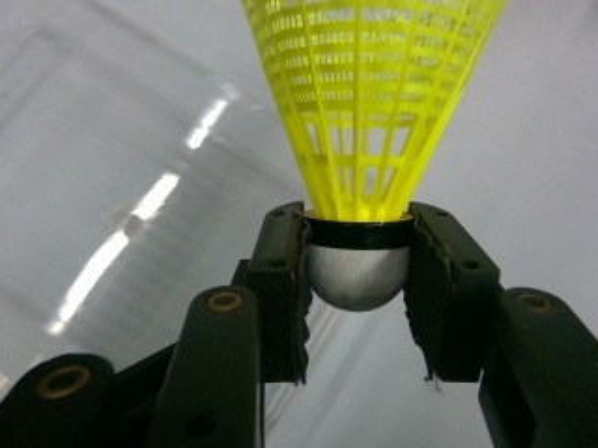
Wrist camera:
**Question:** How far away does the spot at (34, 189) sit from the point where this was shot? I need it in mm.
**Answer:** Roughly 249 mm from the viewpoint.

**Question:** What distance is the spot at (490, 238) from the camera at? I need it in mm.
**Answer:** About 267 mm from the camera.

**Question:** Between the spot at (170, 127) and the spot at (200, 254), what's the distance? I need it in mm.
**Answer:** Best guess: 84 mm.

**Question:** depth from camera for the spot at (200, 254)
I need it in mm.
**Answer:** I'd say 251 mm.

**Question:** What distance separates the spot at (113, 148) from the camera? I need it in mm.
**Answer:** About 258 mm.

**Question:** How far would I have to move to get from the spot at (15, 350) to the spot at (490, 238) in a straight line? I need it in mm.
**Answer:** Somewhere around 297 mm.

